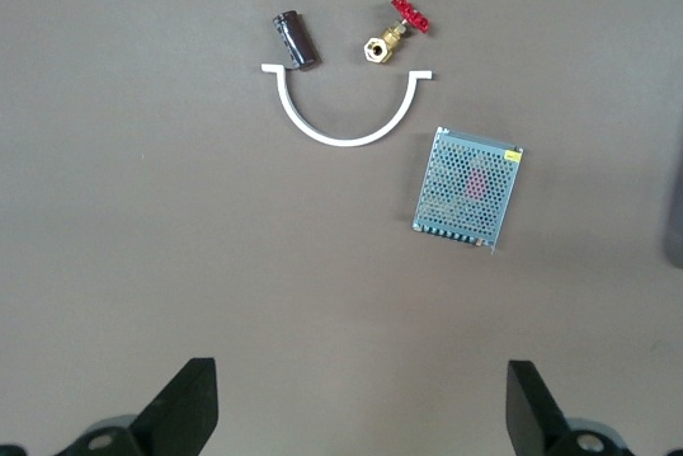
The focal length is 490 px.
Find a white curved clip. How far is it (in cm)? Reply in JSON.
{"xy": [415, 75], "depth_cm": 56.9}
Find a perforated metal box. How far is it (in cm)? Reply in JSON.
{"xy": [471, 170], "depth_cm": 57.3}
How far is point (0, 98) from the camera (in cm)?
61.3
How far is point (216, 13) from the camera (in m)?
0.583
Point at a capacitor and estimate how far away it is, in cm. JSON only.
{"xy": [288, 23], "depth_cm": 55.8}
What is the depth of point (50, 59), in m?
0.601
